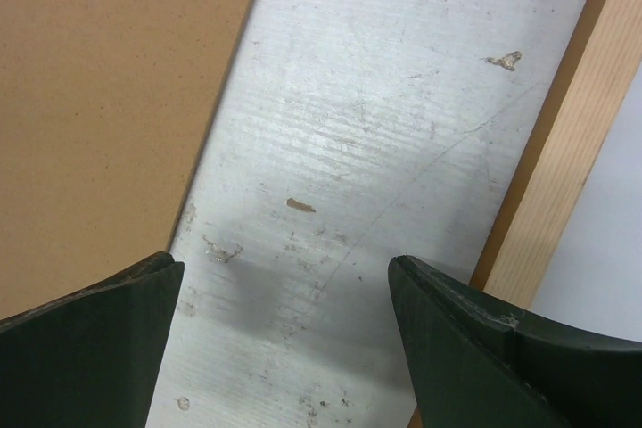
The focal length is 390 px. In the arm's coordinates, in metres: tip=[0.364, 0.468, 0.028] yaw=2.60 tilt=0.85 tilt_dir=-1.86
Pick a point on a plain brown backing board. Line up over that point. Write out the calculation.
Plain brown backing board: pixel (69, 86)
Going straight down, the gripper lands at: (292, 255)
Error right in the picture ≈ -0.109 m
Error up in the picture ≈ 0.077 m
Picture right, in the arm's axes = (cos(yaw), sin(yaw)) = (cos(2.60), sin(2.60)) = (-0.857, 0.516)
Picture up, in the arm's axes = (-sin(yaw), cos(yaw)) = (-0.516, -0.857)
Move = error right × picture right + error up × picture up = -0.109 × (-0.857, 0.516) + 0.077 × (-0.516, -0.857) = (0.054, -0.122) m
Target = tip + move = (0.364, 0.468) + (0.054, -0.122) = (0.418, 0.346) m
Distance to move = √(0.054² + (-0.122)²) = 0.133 m
Already lined up (within 0.02 m)? 0.133 ≥ 0.02, so no
